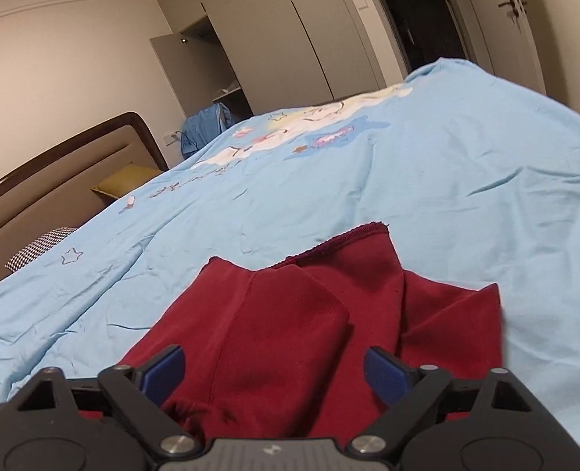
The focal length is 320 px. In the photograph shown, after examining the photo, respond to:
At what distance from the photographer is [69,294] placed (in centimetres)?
57.0

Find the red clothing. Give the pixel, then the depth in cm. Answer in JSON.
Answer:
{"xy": [283, 318], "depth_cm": 19.3}

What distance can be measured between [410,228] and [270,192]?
0.343 meters

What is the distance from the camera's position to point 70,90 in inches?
72.86

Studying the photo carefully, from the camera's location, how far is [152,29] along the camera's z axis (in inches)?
98.88

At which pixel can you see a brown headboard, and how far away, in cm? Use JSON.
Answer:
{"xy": [29, 195], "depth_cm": 142.1}

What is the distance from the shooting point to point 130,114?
2114 millimetres

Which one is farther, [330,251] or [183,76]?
[183,76]

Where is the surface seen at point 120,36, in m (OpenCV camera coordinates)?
(-1.458, -1.838, 2.226)

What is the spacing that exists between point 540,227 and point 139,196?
1291mm

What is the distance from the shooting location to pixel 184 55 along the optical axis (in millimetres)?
2843

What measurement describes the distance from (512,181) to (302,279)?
0.279m

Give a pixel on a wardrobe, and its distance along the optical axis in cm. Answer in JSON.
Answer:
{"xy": [217, 59], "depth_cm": 321.8}

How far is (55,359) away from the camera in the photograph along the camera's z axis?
0.361 m

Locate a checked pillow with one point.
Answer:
(37, 248)

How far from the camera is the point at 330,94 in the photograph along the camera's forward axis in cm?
266.2

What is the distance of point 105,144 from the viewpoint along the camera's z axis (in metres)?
1.907

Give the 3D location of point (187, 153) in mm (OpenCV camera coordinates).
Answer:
(-909, -750, 2767)

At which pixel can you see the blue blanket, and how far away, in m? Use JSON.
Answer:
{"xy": [445, 177], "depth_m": 0.390}

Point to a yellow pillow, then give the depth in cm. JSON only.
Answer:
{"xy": [126, 182], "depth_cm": 181.0}

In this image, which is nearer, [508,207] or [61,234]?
[508,207]

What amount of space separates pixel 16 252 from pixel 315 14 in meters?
2.774

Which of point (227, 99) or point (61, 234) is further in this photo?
point (227, 99)
